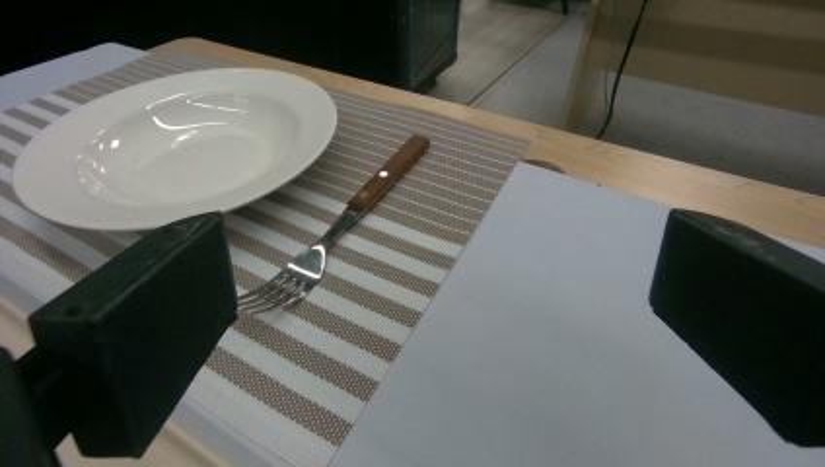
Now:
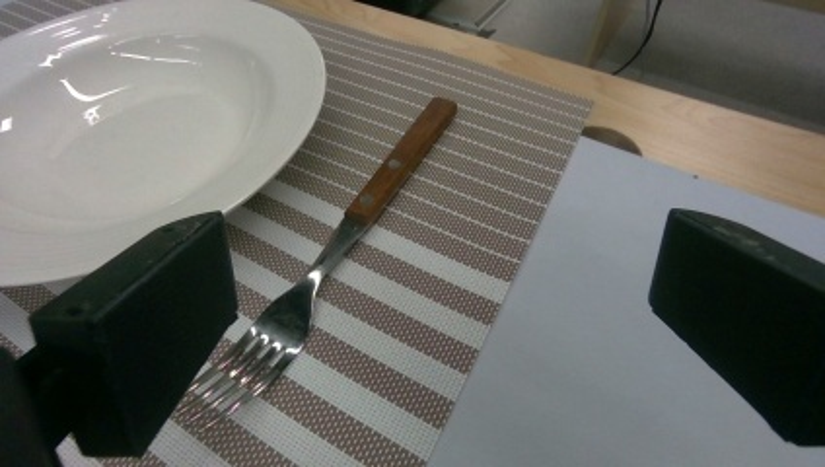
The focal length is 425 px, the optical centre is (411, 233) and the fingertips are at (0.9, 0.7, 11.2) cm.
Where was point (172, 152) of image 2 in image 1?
[225, 166]
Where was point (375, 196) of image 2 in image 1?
[369, 192]
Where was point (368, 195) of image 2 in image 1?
[364, 192]
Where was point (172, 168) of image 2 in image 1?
[224, 176]
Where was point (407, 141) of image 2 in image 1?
[392, 160]
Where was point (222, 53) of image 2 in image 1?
[264, 105]
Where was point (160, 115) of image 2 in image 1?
[218, 144]
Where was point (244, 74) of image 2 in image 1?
[278, 120]
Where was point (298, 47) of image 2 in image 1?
[318, 101]
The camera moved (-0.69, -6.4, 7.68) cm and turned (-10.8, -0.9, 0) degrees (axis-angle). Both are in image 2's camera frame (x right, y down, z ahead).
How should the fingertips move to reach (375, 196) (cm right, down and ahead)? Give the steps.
In image 1: (369, 192)
Lens distortion: small
Without the rotation = (369, 192) rotated by (10.8, 0.9, 0) degrees = (374, 109)
Disparity in y = 109 - 196 = -87 px
Pixels from centre = 109 - 233 = -124 px
Depth = (focal length * move down - pixels from centre * move ahead) / disparity = (425 * (-6.4) - (-124) * 7.68) / (-87) = (-2720 - (-952.32)) / (-87) = -1767.68 / (-87) = 20.3 cm
Right of the camera = (x - centre x) * depth / focal length = (375 - 411) * 20.3 / 425 = -1.7 cm
Down from the camera = (y - centre y) * depth / focal length = (196 - 233) * 20.3 / 425 = -1.8 cm
Offset = (right, down, depth) - fingertips = (-1.7, -1.8, 20.3) - (0.9, 0.7, 11.2) = (-2.6, -2.5, 9.1) cm
Would the fingertips close on that exact spot? no
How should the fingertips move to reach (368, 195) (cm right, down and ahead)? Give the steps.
In image 1: (364, 192)
Lens distortion: small
Without the rotation = (364, 192) rotated by (10.8, 0.9, 0) degrees = (369, 109)
Disparity in y = 109 - 195 = -86 px
Pixels from centre = 109 - 233 = -124 px
Depth = (focal length * move down - pixels from centre * move ahead) / disparity = (425 * (-6.4) - (-124) * 7.68) / (-86) = (-2720 - (-952.32)) / (-86) = -1767.68 / (-86) = 20.6 cm
Right of the camera = (x - centre x) * depth / focal length = (368 - 411) * 20.6 / 425 = -2.1 cm
Down from the camera = (y - centre y) * depth / focal length = (195 - 233) * 20.6 / 425 = -1.8 cm
Offset = (right, down, depth) - fingertips = (-2.1, -1.8, 20.6) - (0.9, 0.7, 11.2) = (-3.0, -2.5, 9.4) cm
Would the fingertips close on that exact spot? no
